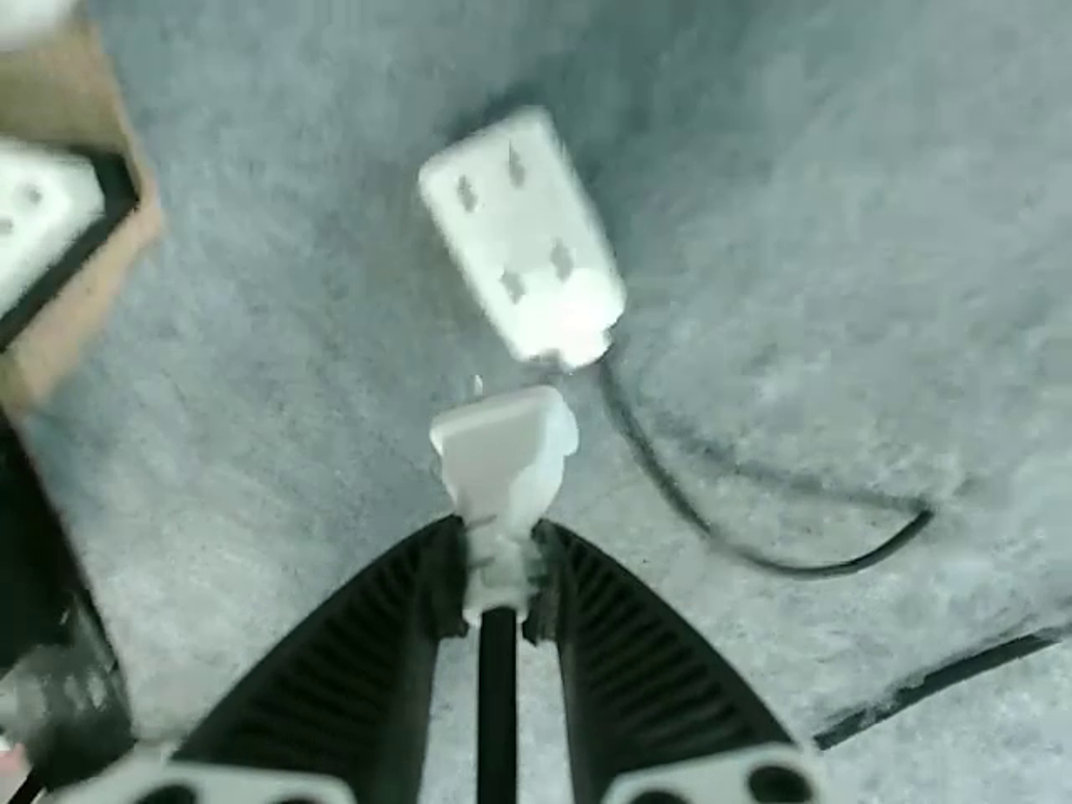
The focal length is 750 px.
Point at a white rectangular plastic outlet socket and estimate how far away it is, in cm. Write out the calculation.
Location: (508, 201)
Endpoints: (474, 134), (588, 362)
Span in pixels = sqrt((588 - 474)**2 + (362 - 134)**2) = 255 px
Physical span ~ 5.6 cm
Distance from the camera = focal length * physical span / span in pixels = 750 * 5.6 / 255 = 16.5 cm
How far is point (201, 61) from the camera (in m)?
0.165
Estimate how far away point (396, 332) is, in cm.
18.5
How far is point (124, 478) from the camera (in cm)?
19.1
